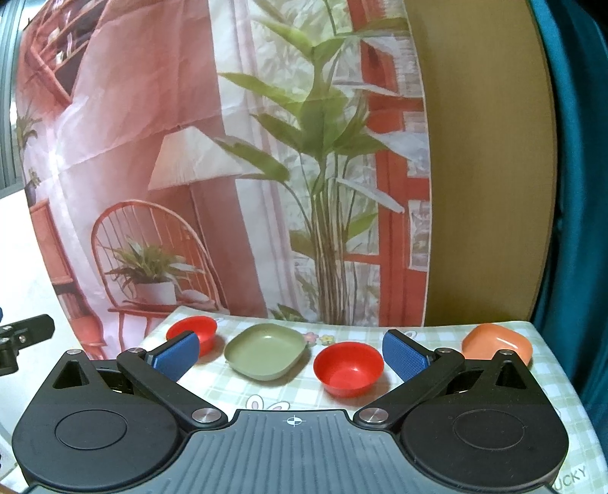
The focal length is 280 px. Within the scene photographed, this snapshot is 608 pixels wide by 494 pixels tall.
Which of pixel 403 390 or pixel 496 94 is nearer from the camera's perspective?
pixel 403 390

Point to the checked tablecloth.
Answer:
(418, 334)

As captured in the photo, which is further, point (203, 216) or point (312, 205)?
point (203, 216)

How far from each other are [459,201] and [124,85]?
2.596 feet

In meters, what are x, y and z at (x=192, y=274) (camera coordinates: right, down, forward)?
(-0.255, 0.027, 0.706)

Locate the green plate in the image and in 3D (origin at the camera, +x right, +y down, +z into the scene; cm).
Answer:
(265, 356), at (-5.1, 18.0, 53.9)

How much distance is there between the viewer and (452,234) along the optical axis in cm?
54.2

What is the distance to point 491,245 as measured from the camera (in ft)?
1.679

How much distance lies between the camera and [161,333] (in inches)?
25.28

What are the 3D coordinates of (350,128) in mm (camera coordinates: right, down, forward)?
(108, -248, 468)

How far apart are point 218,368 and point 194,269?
28.1 centimetres

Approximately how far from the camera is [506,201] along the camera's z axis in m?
0.457

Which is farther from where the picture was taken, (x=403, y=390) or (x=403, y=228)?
(x=403, y=228)

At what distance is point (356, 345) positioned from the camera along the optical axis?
0.472m

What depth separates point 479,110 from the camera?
16.09 inches

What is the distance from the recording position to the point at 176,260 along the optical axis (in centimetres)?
68.9

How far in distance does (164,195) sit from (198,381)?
0.410 metres

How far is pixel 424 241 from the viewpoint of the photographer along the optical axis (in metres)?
0.524

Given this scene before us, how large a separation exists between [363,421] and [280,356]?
501 mm
